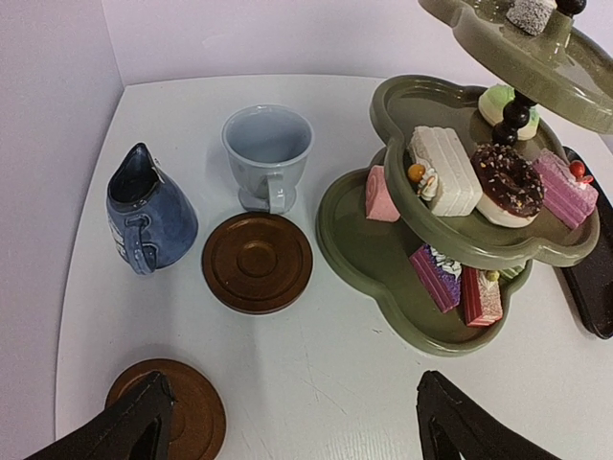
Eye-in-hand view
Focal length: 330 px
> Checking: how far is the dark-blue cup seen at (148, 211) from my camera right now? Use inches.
~10.3 in.
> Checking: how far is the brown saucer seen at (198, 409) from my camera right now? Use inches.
~9.3 in.
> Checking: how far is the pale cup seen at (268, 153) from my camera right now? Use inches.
~13.7 in.
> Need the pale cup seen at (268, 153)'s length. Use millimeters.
~112 mm.
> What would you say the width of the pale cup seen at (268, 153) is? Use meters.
~0.069 m.
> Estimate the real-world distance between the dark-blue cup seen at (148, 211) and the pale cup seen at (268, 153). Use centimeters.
~14.5 cm.
